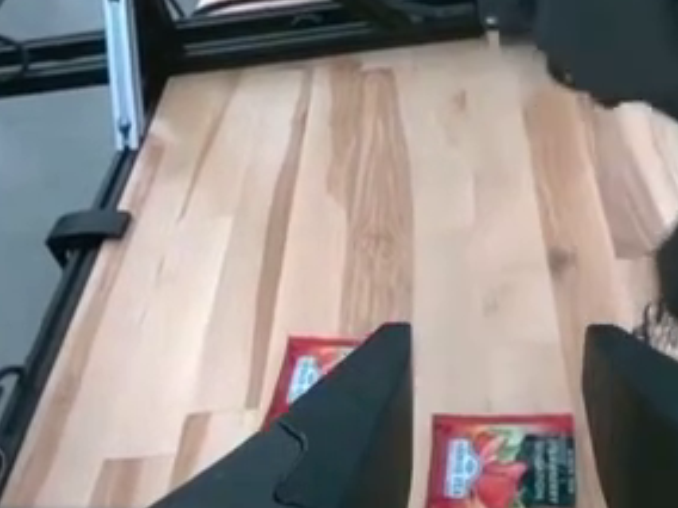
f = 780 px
Let me know the depth of the surface at column 91, row 39.
78.6 centimetres or so.
What's the depth of the surface at column 270, row 94 in this frame?
About 69.3 centimetres.
In terms of distance to the camera, which is greater: the surface at column 103, row 387 or the surface at column 17, row 222?
That would be the surface at column 17, row 222.
Depth of the surface at column 194, row 137 from the viewer?
I'd say 66.8 centimetres.
